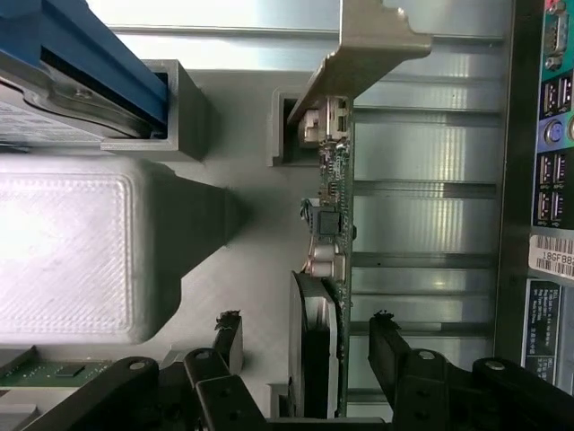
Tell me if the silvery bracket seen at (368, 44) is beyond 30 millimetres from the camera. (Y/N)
Y
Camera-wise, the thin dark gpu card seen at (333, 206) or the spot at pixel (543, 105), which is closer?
Going with the thin dark gpu card seen at (333, 206).
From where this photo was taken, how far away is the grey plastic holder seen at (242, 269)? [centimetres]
19.2 centimetres.
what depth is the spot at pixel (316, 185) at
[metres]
Maybe 0.190 metres.
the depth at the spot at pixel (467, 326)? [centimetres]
Looks like 19.8 centimetres.
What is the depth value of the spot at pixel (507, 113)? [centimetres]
I'd estimate 17.6 centimetres.
